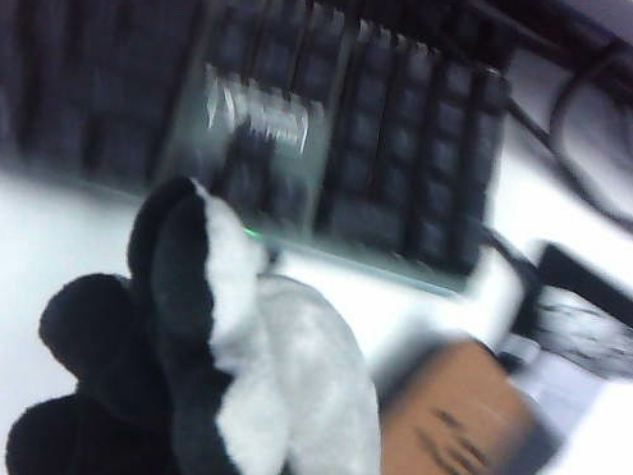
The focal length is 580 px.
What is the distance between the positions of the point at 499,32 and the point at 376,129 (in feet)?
0.281

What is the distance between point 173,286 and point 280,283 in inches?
1.21

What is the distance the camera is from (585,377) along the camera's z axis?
0.994 feet

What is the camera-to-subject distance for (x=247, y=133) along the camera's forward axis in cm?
24.1

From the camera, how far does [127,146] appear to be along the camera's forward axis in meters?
0.219

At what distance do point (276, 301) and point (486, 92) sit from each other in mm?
193

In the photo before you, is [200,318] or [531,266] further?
[531,266]

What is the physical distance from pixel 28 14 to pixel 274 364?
0.191 meters

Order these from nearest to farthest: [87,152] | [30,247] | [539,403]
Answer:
[87,152], [30,247], [539,403]

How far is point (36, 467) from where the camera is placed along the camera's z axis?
120mm

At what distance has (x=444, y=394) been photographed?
24.1 cm

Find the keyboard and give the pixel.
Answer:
(270,132)

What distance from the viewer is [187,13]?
23.8 cm

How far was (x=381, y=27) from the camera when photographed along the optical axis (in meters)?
0.262

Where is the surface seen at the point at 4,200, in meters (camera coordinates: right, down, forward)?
(-0.129, -0.015, 0.238)

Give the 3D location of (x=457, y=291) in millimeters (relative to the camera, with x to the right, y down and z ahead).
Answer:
(62, 24, 260)

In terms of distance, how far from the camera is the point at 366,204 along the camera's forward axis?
0.797 ft

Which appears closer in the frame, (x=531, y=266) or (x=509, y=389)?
(x=509, y=389)
